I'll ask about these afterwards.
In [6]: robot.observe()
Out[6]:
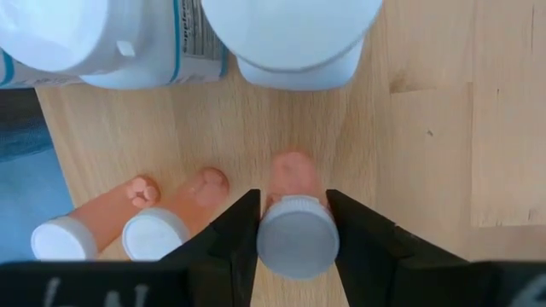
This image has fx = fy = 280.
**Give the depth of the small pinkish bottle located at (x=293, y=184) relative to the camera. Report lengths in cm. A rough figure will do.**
roughly 11 cm

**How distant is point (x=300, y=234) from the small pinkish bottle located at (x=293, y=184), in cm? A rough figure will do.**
roughly 3 cm

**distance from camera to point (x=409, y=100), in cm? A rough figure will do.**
roughly 18 cm

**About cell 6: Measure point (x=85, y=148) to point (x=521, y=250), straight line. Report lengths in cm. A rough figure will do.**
roughly 30 cm

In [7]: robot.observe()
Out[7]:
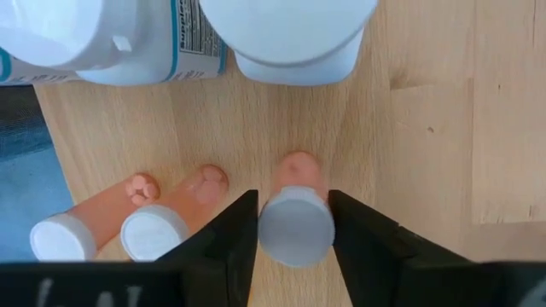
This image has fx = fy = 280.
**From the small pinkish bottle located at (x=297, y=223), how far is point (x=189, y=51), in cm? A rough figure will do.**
roughly 7 cm

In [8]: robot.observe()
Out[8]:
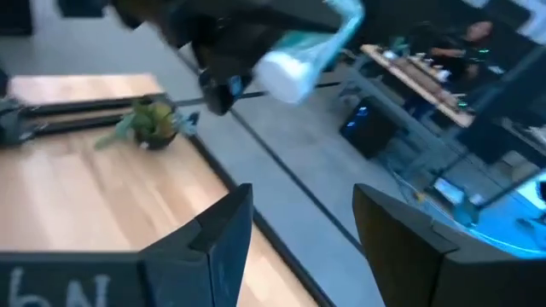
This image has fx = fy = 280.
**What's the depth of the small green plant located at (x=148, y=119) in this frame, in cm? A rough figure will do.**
roughly 57 cm

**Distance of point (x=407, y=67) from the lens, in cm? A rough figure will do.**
roughly 239 cm

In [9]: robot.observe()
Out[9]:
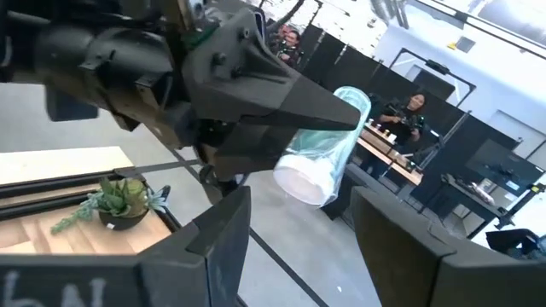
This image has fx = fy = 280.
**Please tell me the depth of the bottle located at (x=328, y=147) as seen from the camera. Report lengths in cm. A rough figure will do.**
roughly 13 cm

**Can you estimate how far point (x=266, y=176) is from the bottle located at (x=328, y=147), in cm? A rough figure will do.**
roughly 297 cm

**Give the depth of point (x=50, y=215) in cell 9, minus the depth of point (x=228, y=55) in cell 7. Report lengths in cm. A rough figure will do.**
40 cm

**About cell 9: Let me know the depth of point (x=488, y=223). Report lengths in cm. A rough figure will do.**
roughly 261 cm

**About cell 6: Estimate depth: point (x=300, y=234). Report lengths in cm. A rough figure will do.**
roughly 8 cm

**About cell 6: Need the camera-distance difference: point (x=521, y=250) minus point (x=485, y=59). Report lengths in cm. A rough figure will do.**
roughly 3 cm

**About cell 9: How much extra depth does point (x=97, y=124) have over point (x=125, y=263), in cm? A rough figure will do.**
roughly 228 cm

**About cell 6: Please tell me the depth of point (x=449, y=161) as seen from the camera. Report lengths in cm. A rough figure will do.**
roughly 18 cm

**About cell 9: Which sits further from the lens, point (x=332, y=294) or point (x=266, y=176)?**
point (x=266, y=176)

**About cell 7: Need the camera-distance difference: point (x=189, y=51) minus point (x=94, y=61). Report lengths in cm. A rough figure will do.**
roughly 3 cm

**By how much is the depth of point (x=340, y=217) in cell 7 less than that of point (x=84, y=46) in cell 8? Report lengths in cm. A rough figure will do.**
206 cm

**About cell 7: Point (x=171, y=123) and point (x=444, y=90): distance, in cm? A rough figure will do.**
roughly 17 cm

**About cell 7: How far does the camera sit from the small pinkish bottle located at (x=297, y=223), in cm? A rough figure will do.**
roughly 9 cm

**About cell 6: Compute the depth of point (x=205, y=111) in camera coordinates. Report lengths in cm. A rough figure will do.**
roughly 16 cm

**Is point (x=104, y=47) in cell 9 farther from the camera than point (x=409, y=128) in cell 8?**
no

